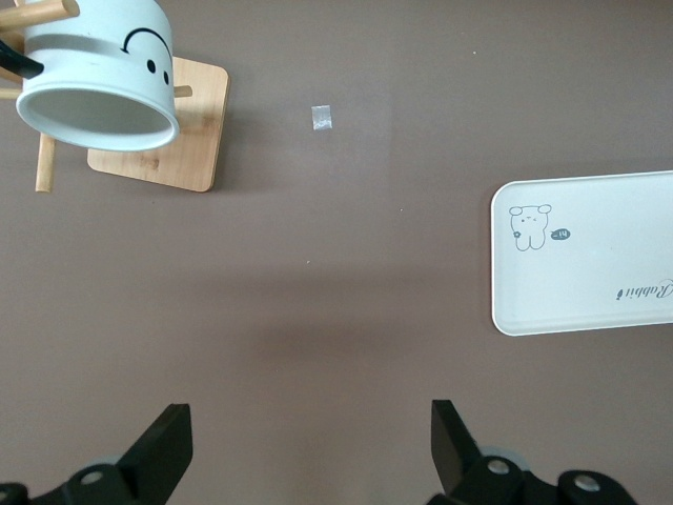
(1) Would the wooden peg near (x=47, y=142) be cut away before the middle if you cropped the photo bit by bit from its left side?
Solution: yes
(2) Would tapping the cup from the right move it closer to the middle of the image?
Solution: no
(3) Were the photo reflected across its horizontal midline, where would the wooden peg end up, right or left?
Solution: left
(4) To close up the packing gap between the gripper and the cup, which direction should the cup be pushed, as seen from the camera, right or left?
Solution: right
